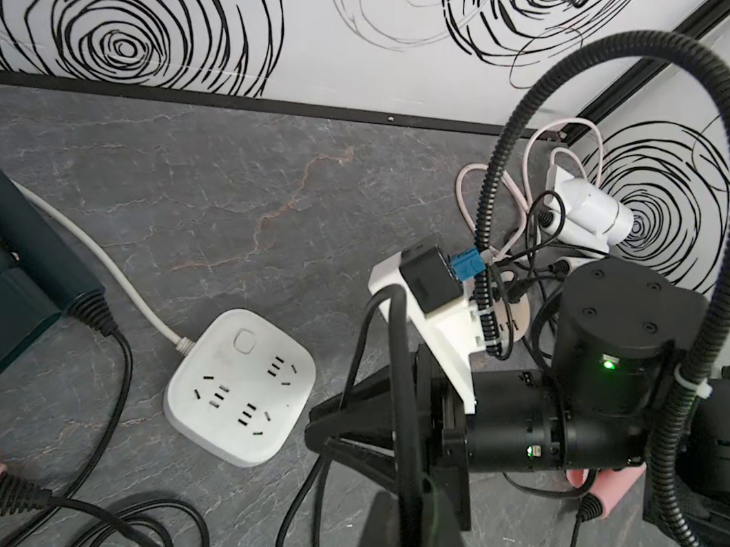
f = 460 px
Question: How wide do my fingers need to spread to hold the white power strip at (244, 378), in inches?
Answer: Approx. 3.8 inches.

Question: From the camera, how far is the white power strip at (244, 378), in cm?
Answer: Approx. 36.9 centimetres.

